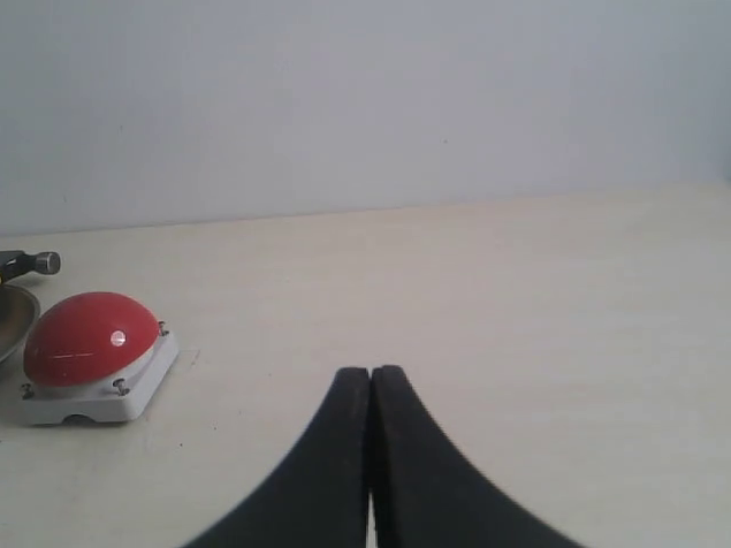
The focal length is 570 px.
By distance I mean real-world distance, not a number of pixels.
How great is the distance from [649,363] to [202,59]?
1.719ft

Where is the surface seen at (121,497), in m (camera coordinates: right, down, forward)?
(-0.151, 0.139, 0.361)

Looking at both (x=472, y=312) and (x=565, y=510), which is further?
(x=472, y=312)

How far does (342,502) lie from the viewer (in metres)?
0.071

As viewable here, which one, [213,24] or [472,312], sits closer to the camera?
[472,312]

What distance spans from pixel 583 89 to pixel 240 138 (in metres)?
0.398

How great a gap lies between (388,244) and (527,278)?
0.512ft

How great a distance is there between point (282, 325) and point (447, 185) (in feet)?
0.998

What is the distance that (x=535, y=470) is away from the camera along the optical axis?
35.5 centimetres

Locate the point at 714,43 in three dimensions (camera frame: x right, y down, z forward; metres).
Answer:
(0.383, -0.254, 0.620)

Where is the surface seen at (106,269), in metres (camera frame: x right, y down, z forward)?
(-0.283, -0.005, 0.624)

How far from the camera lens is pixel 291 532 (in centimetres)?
6.3

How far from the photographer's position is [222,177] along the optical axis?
0.687m

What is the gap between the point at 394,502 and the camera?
3.01 inches

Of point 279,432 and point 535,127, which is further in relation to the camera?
point 535,127

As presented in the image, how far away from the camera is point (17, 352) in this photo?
1.645ft

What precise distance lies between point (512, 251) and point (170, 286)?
0.354 meters

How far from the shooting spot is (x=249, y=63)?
2.019 feet

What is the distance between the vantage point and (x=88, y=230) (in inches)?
28.24

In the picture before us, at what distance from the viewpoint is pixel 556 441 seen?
0.372 metres

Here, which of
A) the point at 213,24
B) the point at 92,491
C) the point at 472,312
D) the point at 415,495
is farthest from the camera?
the point at 213,24

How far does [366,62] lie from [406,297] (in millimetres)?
273

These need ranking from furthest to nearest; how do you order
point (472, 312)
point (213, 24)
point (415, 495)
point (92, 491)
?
1. point (213, 24)
2. point (472, 312)
3. point (92, 491)
4. point (415, 495)
